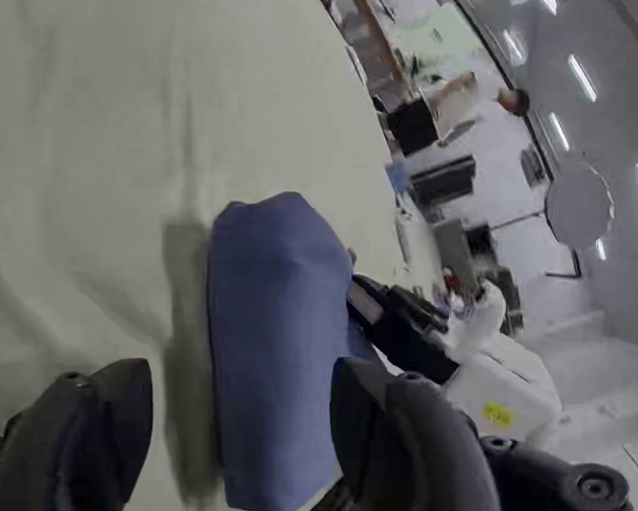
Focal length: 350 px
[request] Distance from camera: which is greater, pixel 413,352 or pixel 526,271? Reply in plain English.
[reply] For pixel 413,352 versus pixel 526,271, the deeper object is pixel 526,271.
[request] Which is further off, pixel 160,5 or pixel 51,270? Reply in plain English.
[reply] Of the pair pixel 160,5 and pixel 51,270, the one farther out is pixel 160,5.
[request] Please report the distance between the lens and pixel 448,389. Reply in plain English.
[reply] Pixel 448,389 sits 10.1 inches from the camera.
